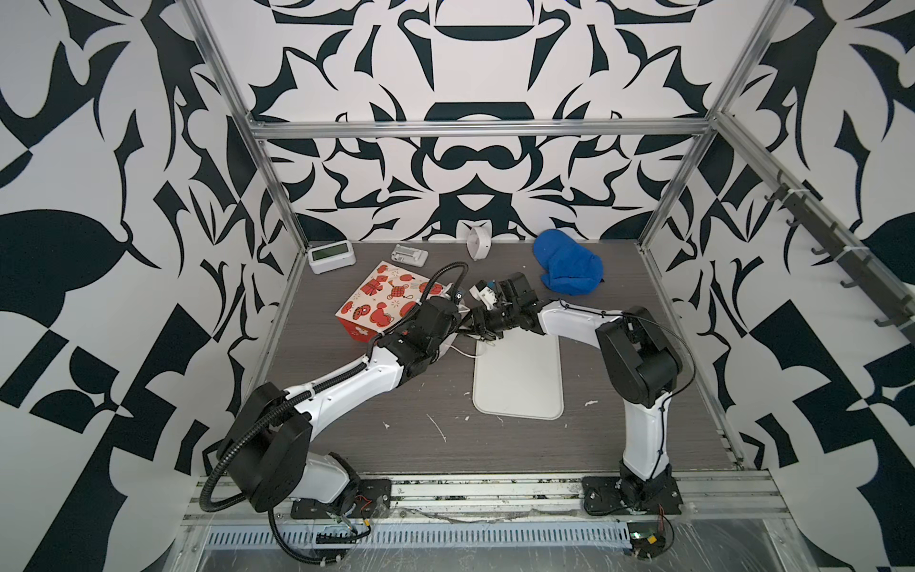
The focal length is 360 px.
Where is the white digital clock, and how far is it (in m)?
(321, 259), 1.120 m
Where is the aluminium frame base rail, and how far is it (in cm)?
(404, 511), 73.7 cm
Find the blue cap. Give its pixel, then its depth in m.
(564, 261), 1.122 m
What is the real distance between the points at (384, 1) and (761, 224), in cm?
94.6
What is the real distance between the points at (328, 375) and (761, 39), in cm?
109.9
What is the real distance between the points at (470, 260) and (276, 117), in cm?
67.1
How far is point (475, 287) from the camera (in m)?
0.927
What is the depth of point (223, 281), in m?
0.872
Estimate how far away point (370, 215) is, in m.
1.195
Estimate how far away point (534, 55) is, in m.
0.829
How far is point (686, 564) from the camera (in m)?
0.684
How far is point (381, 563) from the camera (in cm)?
68.2
